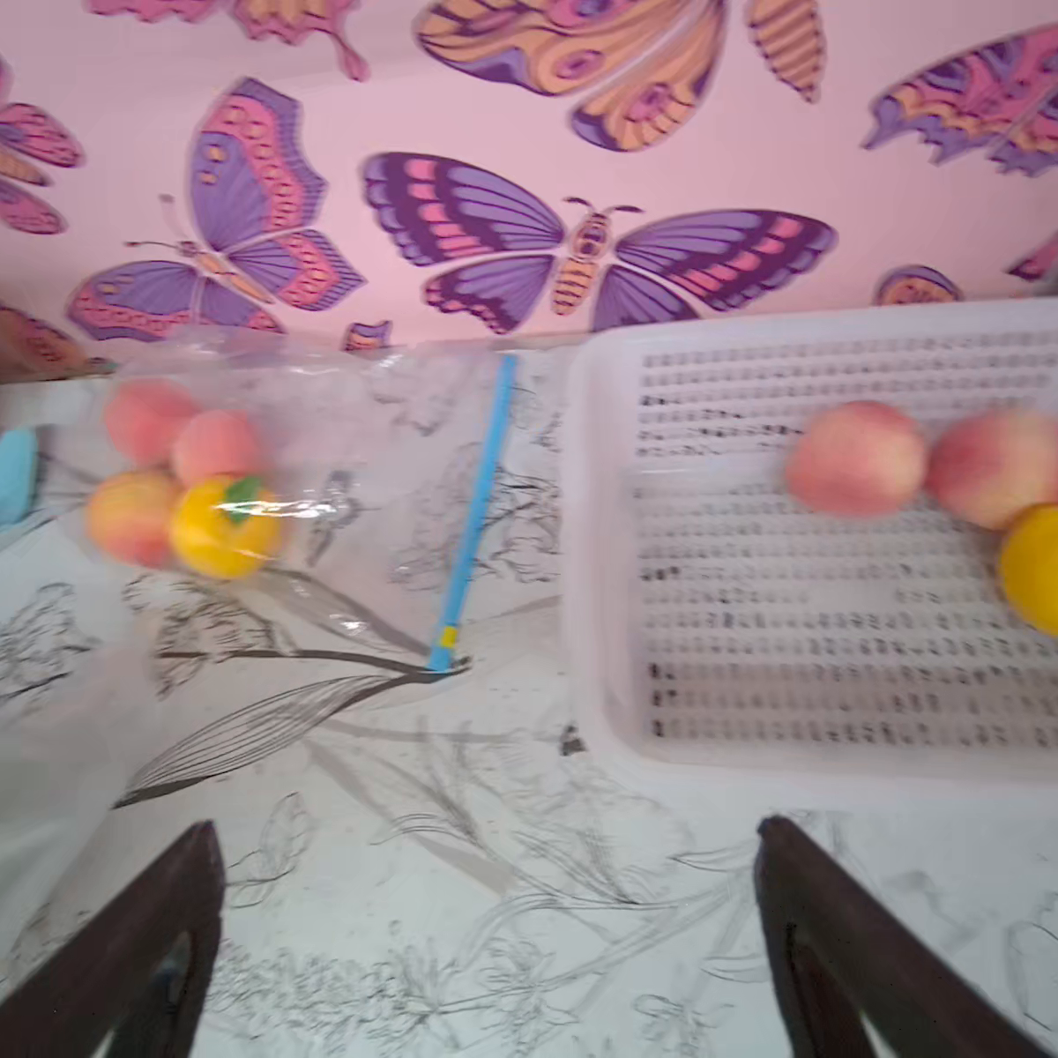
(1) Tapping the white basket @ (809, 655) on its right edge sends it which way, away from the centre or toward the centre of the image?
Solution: Toward the centre
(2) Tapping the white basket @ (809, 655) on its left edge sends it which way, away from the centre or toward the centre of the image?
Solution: Away from the centre
